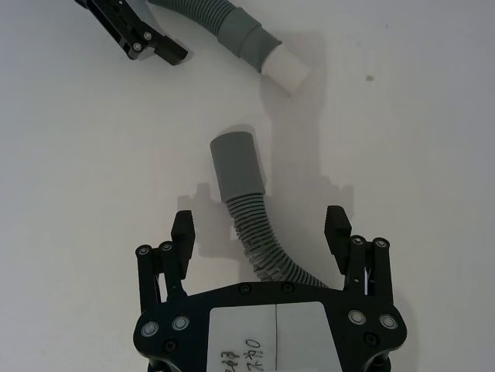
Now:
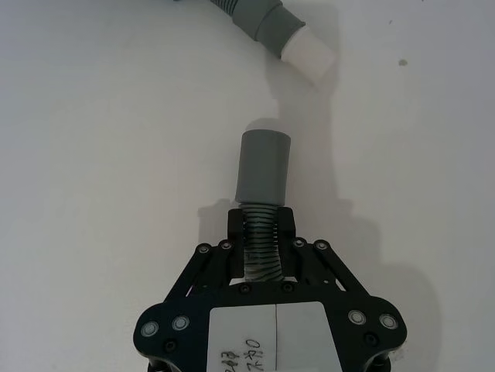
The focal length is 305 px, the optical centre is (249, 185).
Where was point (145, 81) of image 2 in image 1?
[137, 93]
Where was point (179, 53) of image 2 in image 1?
[169, 68]
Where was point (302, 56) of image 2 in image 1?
[279, 70]
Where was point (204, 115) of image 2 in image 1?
[191, 124]
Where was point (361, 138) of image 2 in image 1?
[335, 145]
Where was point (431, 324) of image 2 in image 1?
hidden
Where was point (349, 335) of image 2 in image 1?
on the gripper
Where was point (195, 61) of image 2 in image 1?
[183, 75]
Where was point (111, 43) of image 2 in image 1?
[107, 58]
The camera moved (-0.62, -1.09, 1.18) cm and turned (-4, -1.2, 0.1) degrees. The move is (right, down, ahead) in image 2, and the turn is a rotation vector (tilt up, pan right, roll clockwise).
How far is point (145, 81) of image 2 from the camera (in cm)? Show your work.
In image 1: (137, 93)
Lens distortion: small
Corrected for the turn = (137, 93) rotated by (4, 1.2, -0.1) degrees = (141, 70)
Parallax in y = 70 - 81 = -11 px
Pixels from centre = 70 - 185 = -115 px
Depth = (focal length * move down - pixels from centre * move ahead) / parallax = (305 * (-1.09) - (-115) * 1.18) / (-11) = (-332.45 - (-135.7)) / (-11) = -196.75 / (-11) = 17.9 cm
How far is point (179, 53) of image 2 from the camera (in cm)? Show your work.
In image 1: (169, 68)
Lens distortion: small
Corrected for the turn = (169, 68) rotated by (4, 1.2, -0.1) degrees = (173, 44)
Parallax in y = 44 - 53 = -9 px, too small to triangulate
Depth: about 17.4 cm
